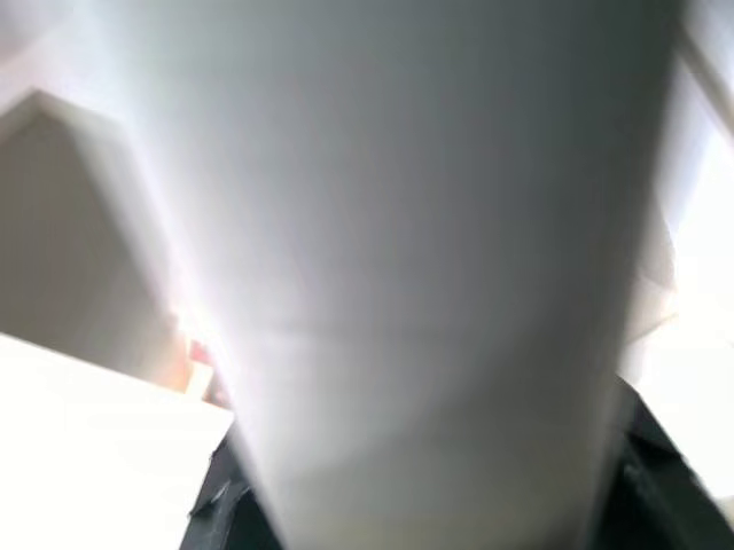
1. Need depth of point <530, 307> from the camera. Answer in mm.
Roughly 51 mm
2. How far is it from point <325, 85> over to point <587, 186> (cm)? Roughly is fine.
Roughly 3 cm
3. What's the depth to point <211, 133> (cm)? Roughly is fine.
Roughly 5 cm
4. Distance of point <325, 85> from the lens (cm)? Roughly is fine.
Roughly 4 cm
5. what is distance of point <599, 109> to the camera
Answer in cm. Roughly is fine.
Roughly 5 cm
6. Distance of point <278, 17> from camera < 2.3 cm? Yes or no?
No
